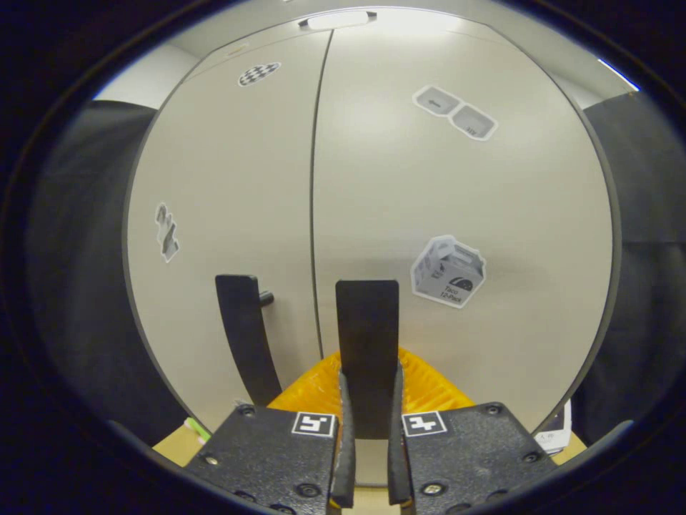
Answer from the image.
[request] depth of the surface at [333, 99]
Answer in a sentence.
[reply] The picture puts the surface at [333, 99] at a depth of 139mm.
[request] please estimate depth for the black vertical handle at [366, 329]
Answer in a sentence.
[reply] The range from the camera to the black vertical handle at [366, 329] is 107mm.
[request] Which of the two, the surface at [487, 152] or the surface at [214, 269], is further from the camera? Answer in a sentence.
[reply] Of the surface at [487, 152] and the surface at [214, 269], the one with the larger depth is the surface at [214, 269].
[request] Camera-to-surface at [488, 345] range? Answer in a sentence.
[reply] The surface at [488, 345] sits 127mm from the camera.
